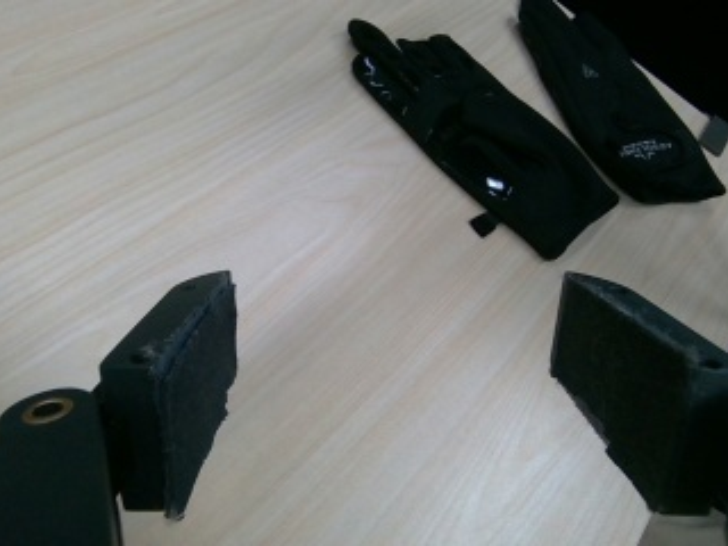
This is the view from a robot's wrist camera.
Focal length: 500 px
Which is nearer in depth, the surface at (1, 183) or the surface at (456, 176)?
The surface at (1, 183)
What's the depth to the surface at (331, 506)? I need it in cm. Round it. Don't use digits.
Twenty-two centimetres
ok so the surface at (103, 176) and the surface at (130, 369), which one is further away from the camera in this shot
The surface at (103, 176)
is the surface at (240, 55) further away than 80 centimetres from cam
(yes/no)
No
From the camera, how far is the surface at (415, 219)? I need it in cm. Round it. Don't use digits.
Thirty centimetres
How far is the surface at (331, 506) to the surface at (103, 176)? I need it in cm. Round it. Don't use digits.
Twenty-one centimetres
